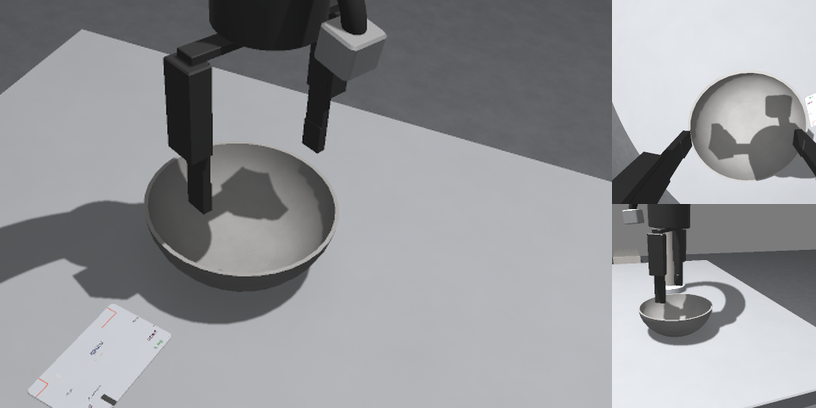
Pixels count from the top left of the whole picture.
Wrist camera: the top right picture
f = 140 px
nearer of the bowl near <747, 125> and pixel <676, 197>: The bowl near <747, 125>
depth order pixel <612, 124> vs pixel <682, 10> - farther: Pixel <612, 124>
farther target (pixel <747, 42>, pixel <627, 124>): Pixel <627, 124>
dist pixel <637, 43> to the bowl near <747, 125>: 0.24 m
